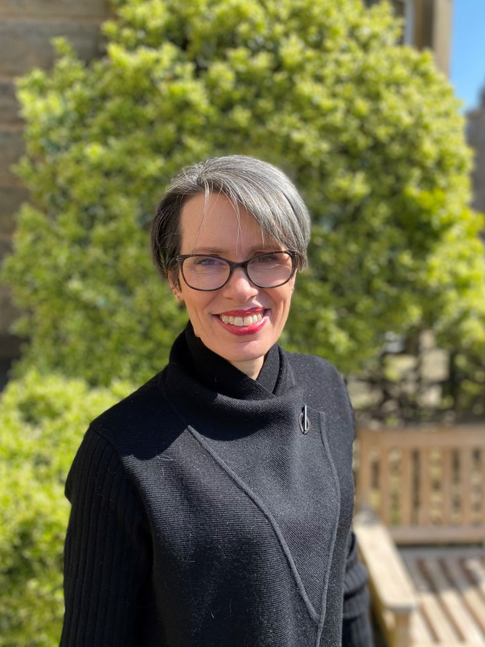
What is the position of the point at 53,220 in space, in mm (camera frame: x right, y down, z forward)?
(-1057, -576, 3315)

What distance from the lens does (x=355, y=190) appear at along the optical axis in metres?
2.94

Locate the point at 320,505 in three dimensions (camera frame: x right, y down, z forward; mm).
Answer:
(158, 368, 1188)

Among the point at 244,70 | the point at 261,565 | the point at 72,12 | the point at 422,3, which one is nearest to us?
the point at 261,565

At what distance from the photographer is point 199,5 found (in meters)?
2.96

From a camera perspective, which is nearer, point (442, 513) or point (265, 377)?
point (265, 377)

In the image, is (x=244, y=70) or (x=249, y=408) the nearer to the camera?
(x=249, y=408)

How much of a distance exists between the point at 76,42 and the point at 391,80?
1.87 m

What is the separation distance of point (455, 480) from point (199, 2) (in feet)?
13.1

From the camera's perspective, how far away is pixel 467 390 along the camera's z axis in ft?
13.2

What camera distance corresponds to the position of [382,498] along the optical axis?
3.56m

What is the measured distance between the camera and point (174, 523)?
1.05 metres

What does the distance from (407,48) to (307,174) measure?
1031 mm

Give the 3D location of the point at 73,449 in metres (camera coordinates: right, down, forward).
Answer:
(-0.64, 0.48, 2.27)

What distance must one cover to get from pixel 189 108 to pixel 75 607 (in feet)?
7.94

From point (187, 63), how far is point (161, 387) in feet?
7.55

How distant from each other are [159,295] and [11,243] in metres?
1.42

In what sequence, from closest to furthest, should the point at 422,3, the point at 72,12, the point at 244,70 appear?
1. the point at 244,70
2. the point at 72,12
3. the point at 422,3

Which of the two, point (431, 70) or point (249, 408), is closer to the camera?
point (249, 408)

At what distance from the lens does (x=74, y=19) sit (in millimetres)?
3485

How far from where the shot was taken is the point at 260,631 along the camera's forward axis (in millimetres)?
1096

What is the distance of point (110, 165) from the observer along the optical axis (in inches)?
116

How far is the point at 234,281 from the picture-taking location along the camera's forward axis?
112cm
